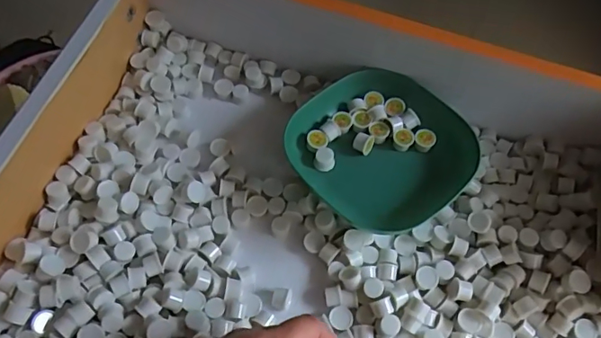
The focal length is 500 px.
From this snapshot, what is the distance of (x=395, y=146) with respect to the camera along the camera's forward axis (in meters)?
0.421

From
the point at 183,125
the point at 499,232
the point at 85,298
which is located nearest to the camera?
the point at 85,298

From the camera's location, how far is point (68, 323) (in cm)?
33.7

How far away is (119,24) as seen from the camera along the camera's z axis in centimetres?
42.2

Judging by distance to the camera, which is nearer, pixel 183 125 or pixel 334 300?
pixel 334 300

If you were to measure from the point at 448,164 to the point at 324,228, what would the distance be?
11.3cm

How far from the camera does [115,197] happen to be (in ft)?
1.294

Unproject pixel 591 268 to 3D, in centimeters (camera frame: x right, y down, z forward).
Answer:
(21.9, 7.5, 37.8)

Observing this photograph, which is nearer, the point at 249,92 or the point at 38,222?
the point at 38,222

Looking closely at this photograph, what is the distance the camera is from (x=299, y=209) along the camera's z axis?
41.2cm

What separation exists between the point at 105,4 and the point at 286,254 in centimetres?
24.8

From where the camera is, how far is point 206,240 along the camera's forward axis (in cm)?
39.3

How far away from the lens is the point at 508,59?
0.443m

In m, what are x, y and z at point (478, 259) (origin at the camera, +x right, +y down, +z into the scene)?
(0.136, 0.069, 0.386)

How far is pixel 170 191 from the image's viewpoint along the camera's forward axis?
0.405 metres

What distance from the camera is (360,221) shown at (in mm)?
387

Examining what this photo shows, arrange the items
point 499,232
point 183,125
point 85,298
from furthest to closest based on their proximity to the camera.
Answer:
1. point 183,125
2. point 499,232
3. point 85,298

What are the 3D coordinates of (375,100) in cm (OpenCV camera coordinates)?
(6.5, -5.9, 43.4)

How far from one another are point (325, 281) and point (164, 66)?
0.786 ft

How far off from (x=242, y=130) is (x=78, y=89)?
0.451ft

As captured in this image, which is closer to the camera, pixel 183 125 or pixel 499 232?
pixel 499 232

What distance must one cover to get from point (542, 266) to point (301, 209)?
19.4 cm

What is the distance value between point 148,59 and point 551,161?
366 mm
